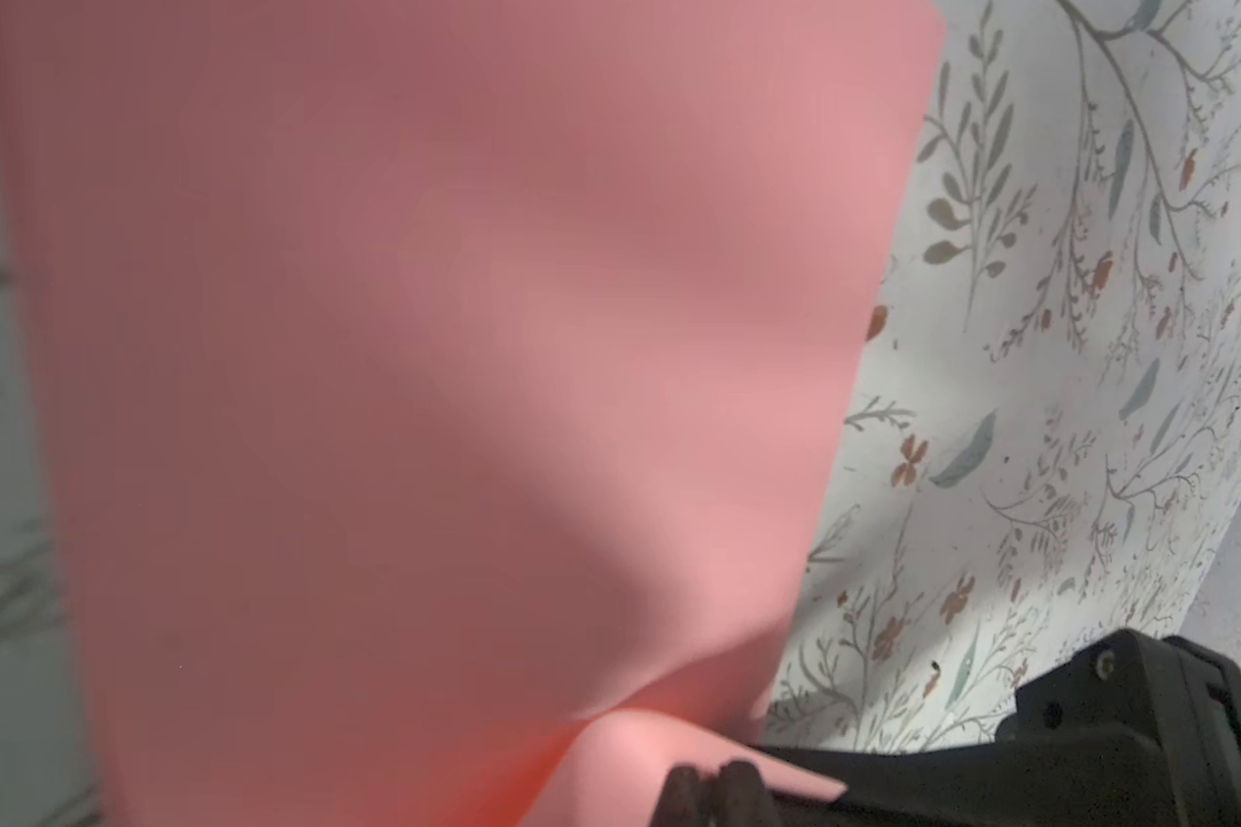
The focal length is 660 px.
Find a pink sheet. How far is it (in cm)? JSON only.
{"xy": [425, 542], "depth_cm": 7.4}
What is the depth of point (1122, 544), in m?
0.32
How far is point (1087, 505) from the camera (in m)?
0.25
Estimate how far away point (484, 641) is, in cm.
8.4
